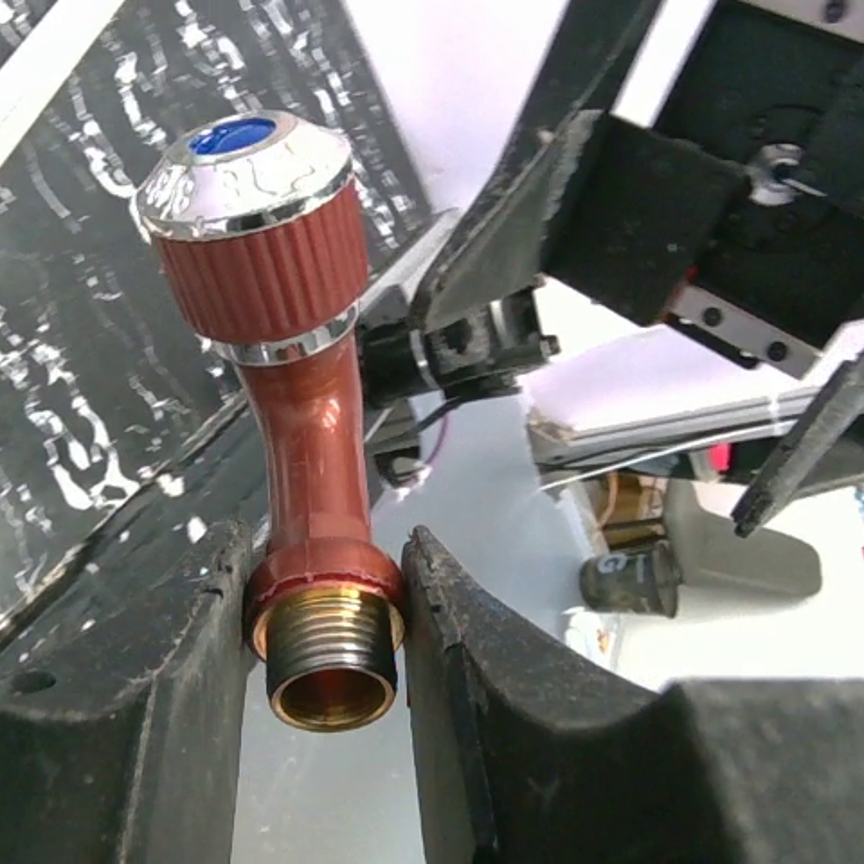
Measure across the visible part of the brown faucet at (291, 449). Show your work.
Actual size ≈ 10.0 cm
Edge pixels: (233, 115), (341, 729)
Size in the image = √((341 - 233)² + (729 - 115)²) = 623 px
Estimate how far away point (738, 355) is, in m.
0.226
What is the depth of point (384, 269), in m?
0.682
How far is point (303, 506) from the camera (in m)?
0.138
